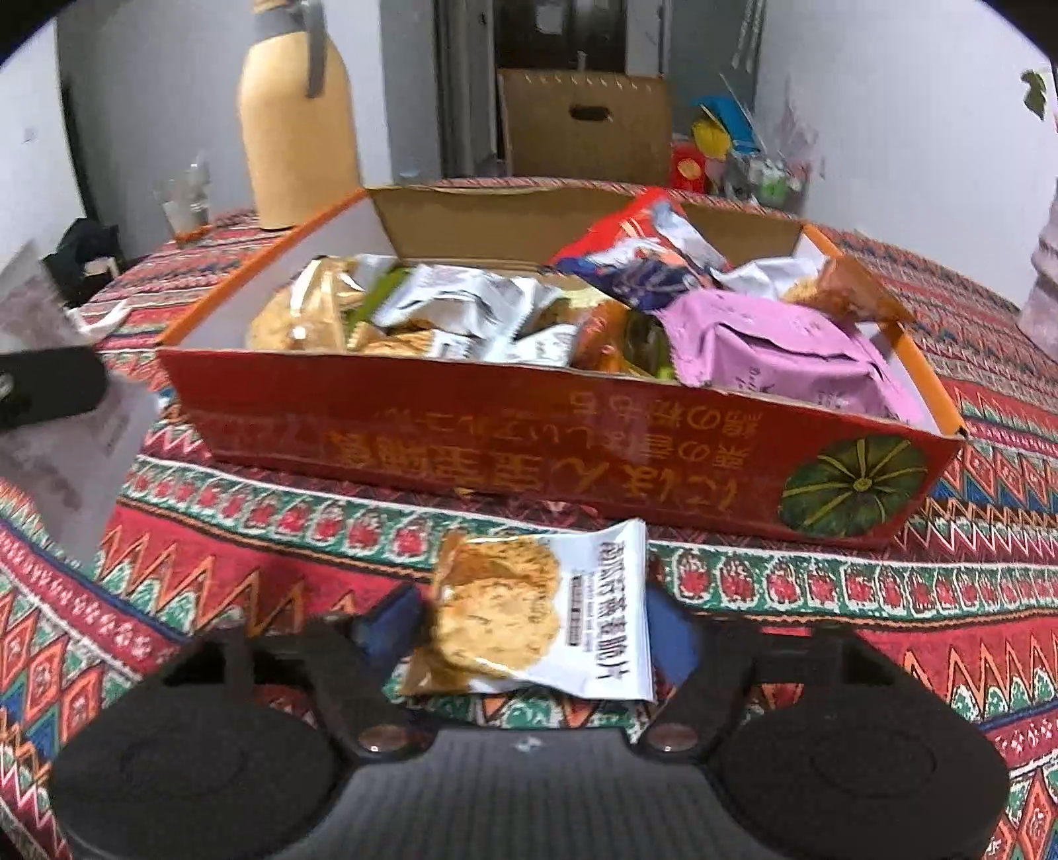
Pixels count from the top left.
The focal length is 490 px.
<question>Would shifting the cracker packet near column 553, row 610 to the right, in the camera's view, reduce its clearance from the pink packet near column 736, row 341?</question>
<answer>Yes</answer>
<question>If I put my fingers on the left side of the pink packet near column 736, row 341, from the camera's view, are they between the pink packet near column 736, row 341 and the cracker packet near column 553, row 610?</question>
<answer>Yes</answer>
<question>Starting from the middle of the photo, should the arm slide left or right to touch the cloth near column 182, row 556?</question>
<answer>Left</answer>
